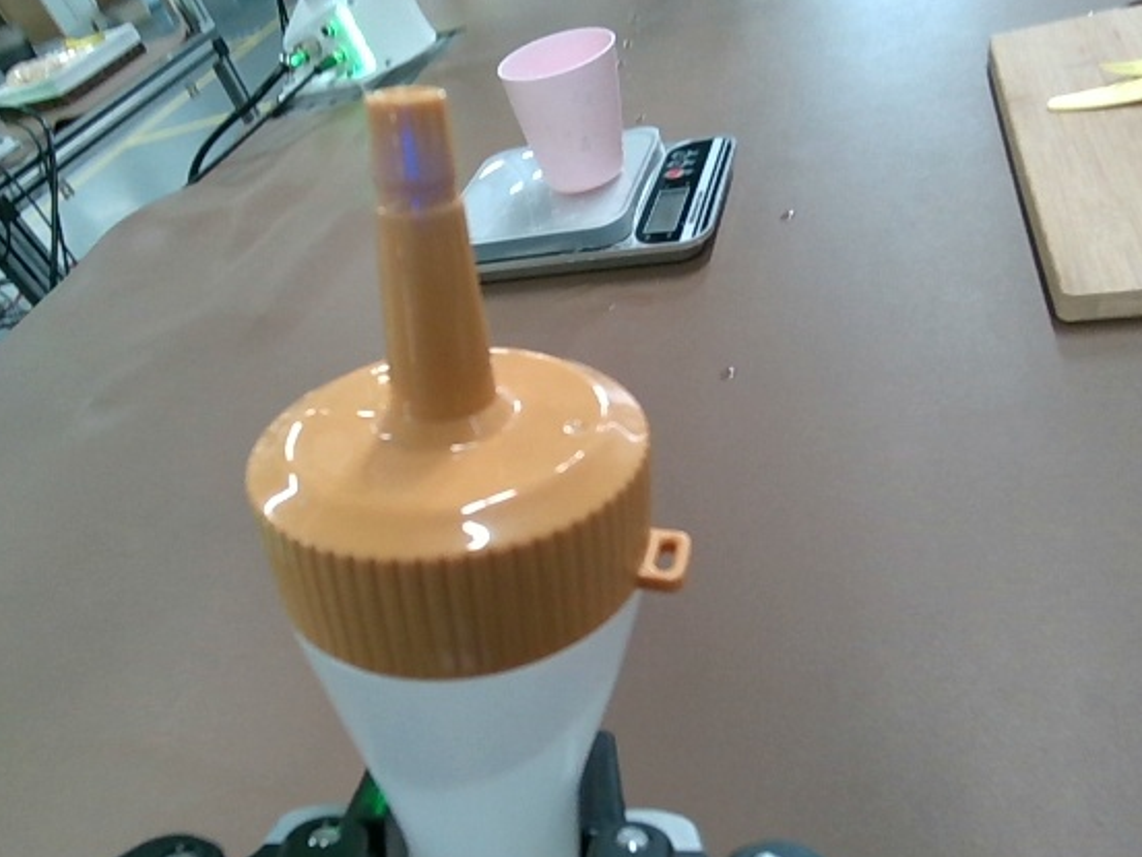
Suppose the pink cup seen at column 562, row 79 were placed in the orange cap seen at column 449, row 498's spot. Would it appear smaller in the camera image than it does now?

no

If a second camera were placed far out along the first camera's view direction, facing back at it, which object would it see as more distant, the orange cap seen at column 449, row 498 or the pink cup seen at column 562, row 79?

the orange cap

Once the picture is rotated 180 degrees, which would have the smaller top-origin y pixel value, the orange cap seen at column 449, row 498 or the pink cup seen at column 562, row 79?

the orange cap

